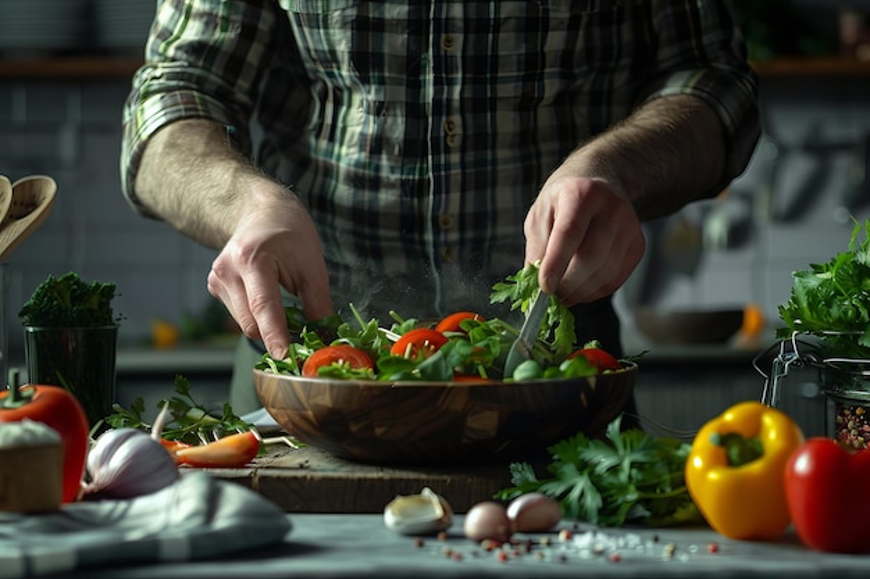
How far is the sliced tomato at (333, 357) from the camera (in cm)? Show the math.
Edges: (301, 370), (373, 361)
Real size ~ 5.7 cm
Size in pixels = sqrt((373 - 301)**2 + (370 - 361)**2) = 73 px
Focal length ~ 1920 px
Depth = focal length * real size / size in pixels = 1920 * 5.7 / 73 = 149.9 cm
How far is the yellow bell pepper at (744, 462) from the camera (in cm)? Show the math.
Edges: (744, 401), (744, 539)
Real size ~ 9.5 cm
Size in pixels = 539 - 401 = 138 px
Depth = focal length * real size / size in pixels = 1920 * 9.5 / 138 = 132.2 cm
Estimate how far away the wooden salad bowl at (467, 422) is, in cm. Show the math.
Edges: (259, 400), (632, 395)
Real size ~ 28.3 cm
Size in pixels = sqrt((632 - 259)**2 + (400 - 395)**2) = 373 px
Depth = focal length * real size / size in pixels = 1920 * 28.3 / 373 = 145.7 cm
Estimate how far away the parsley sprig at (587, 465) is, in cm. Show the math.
Edges: (497, 497), (688, 492)
Real size ~ 13.7 cm
Size in pixels = sqrt((688 - 497)**2 + (497 - 492)**2) = 191 px
Depth = focal length * real size / size in pixels = 1920 * 13.7 / 191 = 137.7 cm
